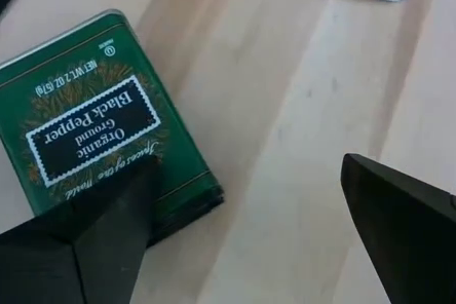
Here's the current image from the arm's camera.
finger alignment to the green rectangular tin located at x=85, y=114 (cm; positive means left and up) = (5.7, 1.8)
